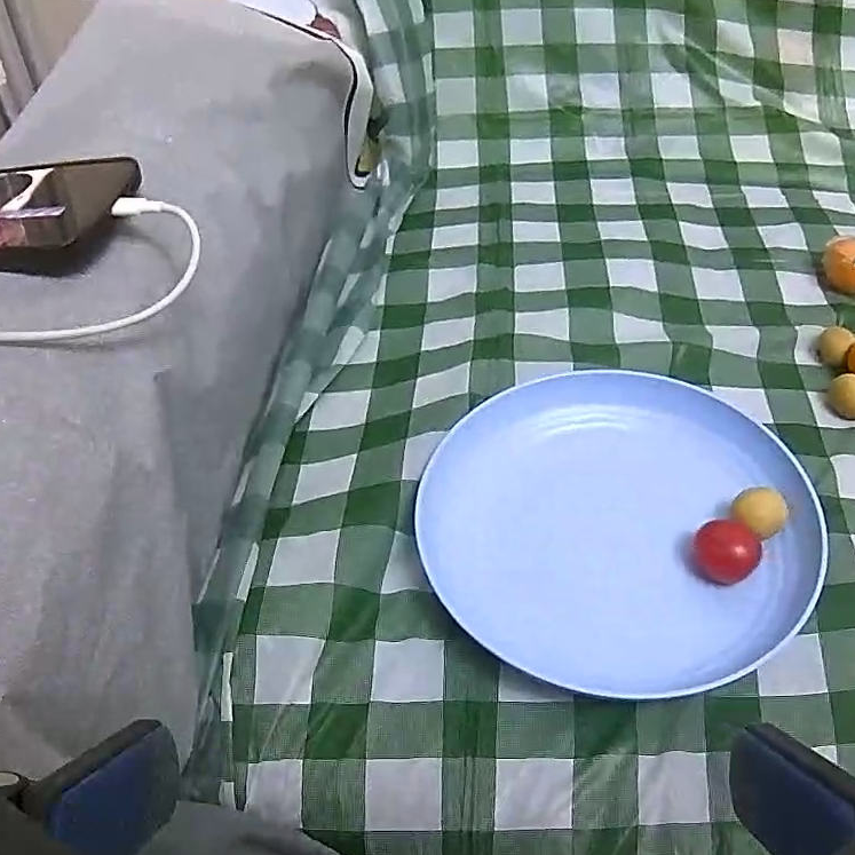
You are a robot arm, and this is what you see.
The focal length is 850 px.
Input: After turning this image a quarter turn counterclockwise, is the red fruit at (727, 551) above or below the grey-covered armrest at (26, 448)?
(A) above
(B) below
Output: A
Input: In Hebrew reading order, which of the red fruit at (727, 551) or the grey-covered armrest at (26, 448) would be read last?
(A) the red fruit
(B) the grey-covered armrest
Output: B
